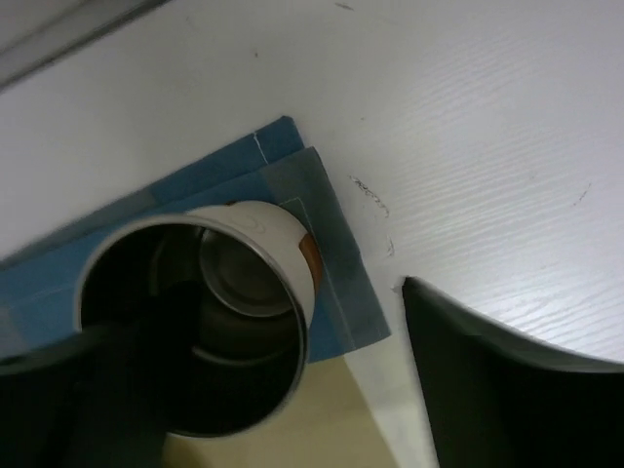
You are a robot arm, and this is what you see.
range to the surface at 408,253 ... 8 inches
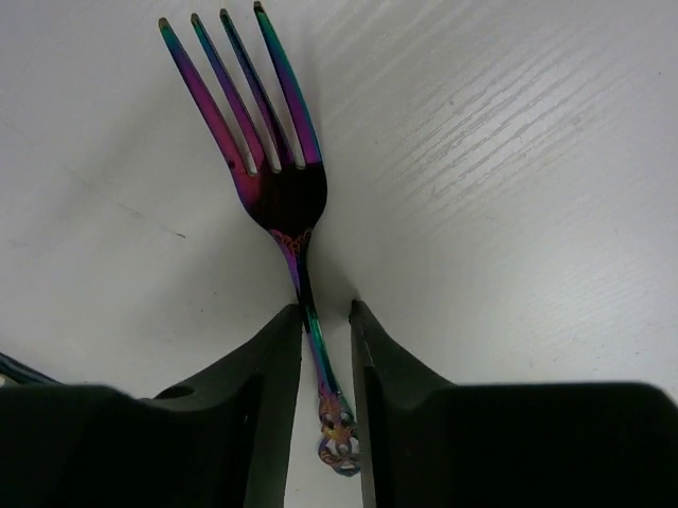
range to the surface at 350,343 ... 6 inches
